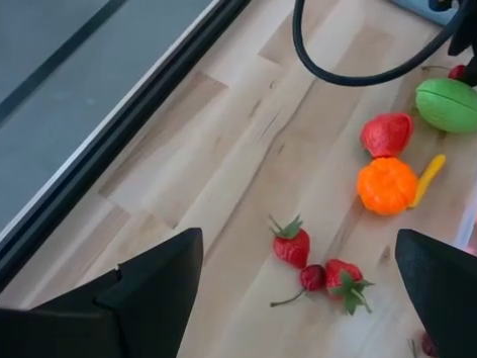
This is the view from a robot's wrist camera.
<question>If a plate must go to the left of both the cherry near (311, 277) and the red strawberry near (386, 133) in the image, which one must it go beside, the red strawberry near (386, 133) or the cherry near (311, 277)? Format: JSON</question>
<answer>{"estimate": "the cherry"}</answer>
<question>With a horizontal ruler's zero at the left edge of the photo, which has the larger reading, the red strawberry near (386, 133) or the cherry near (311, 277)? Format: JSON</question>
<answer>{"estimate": "the red strawberry"}</answer>
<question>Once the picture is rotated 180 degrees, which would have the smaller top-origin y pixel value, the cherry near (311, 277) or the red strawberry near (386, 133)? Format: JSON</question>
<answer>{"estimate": "the cherry"}</answer>
